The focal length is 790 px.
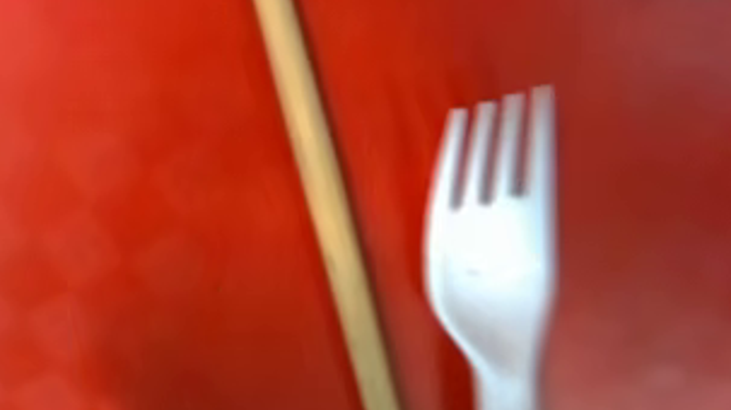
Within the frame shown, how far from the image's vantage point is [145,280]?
152mm

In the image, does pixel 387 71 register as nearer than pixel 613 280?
Yes

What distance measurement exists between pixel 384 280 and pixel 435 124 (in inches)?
1.32

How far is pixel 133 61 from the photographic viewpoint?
0.139 meters

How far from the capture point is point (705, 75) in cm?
17.1

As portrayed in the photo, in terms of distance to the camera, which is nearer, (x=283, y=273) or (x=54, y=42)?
(x=54, y=42)

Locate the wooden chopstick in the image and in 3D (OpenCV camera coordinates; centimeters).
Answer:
(324, 239), at (-0.9, 0.7, 15.6)

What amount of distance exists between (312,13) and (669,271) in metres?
0.097

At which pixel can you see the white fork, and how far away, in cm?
(500, 360), 17.2 cm

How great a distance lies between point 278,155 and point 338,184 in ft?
0.043

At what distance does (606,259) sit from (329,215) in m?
0.063

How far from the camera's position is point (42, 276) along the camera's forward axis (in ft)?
0.480

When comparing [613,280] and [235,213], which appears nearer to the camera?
[235,213]

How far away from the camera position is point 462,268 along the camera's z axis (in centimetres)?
16.3

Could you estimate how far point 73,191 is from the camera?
0.470 feet

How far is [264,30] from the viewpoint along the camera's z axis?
144mm

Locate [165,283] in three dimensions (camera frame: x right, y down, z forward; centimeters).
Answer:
(-4.0, 1.6, 15.4)

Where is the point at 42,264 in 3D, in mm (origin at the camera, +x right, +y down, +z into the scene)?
(-63, 11, 146)

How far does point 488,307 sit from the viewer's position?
0.167 metres
